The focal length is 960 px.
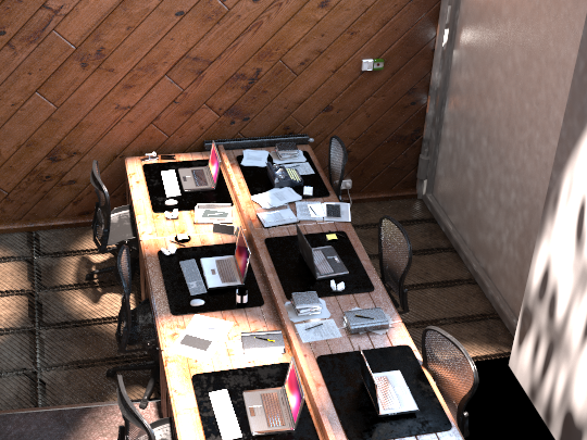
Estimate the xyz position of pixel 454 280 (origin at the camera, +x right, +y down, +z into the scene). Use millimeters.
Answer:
(1461, 552, 8697)

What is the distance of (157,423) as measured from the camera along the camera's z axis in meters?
6.27

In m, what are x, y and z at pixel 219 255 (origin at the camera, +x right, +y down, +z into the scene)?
(-0.58, 0.28, 7.54)

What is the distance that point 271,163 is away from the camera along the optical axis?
8.83m

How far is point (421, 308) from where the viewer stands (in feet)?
27.3

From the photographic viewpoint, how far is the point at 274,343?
21.6ft

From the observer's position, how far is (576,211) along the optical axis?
631cm

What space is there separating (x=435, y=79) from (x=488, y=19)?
1.15m

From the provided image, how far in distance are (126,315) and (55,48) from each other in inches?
104

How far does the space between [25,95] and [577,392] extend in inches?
203

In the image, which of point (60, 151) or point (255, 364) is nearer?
point (255, 364)

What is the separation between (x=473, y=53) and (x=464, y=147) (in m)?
0.87

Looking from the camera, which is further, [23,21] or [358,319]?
[23,21]

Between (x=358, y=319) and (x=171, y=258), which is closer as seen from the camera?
(x=358, y=319)

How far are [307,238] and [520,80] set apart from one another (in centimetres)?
211

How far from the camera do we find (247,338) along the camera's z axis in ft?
21.8

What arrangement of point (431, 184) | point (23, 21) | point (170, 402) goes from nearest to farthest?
point (170, 402) → point (23, 21) → point (431, 184)

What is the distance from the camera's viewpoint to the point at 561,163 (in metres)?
6.46

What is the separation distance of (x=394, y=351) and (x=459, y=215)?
277cm

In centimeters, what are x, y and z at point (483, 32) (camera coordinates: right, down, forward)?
(162, -161, 825)

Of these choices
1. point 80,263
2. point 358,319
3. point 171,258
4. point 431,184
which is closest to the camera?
point 358,319

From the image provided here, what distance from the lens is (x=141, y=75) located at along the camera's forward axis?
854 centimetres

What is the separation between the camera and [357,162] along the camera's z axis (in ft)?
31.4
